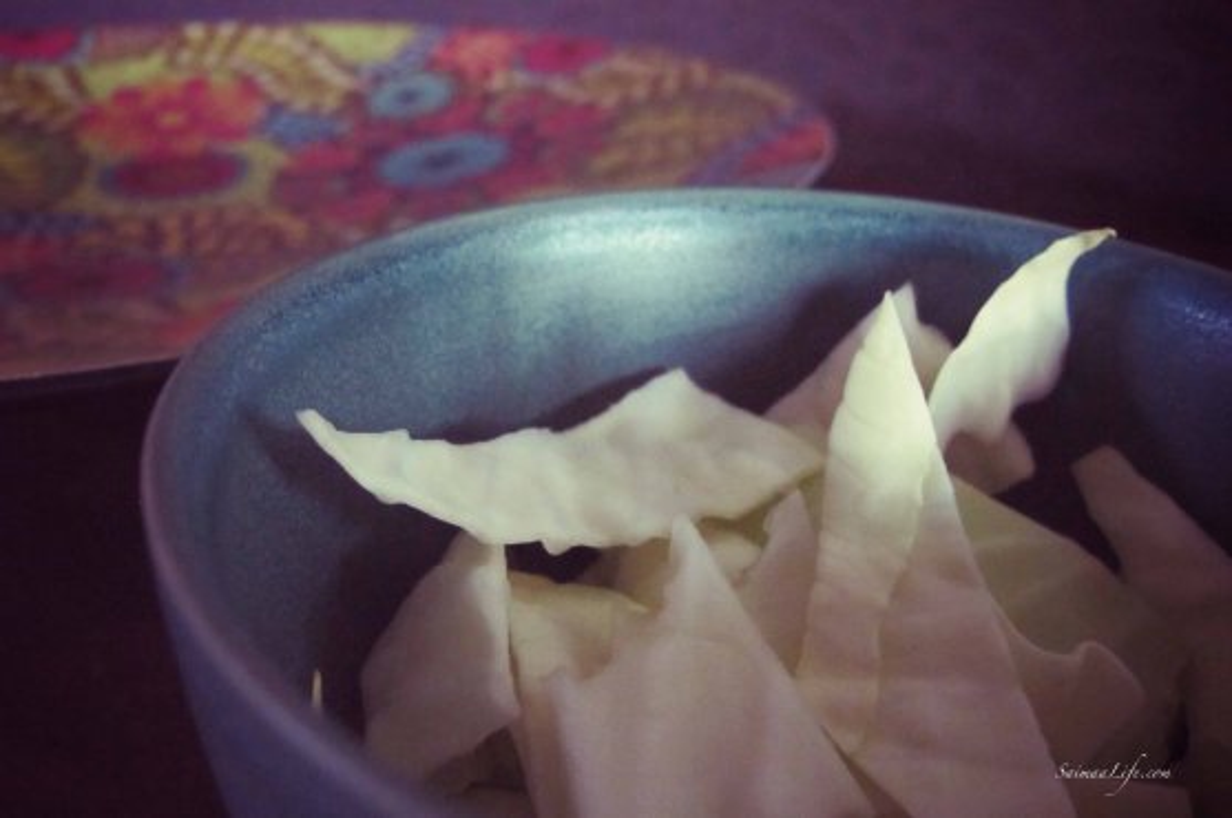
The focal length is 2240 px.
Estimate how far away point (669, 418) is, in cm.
31.7
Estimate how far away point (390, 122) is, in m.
0.423
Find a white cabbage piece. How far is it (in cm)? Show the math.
Location: (587, 467)
Opposite edges: (357, 480), (817, 458)
Size in pixels = √((817 − 357)² + (480 − 458)²) = 461 px
True size ≈ 6.3 cm
Distance = focal length × true size / size in pixels = 2240 × 6.3 / 461 = 30.6 cm
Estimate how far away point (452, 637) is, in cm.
29.0
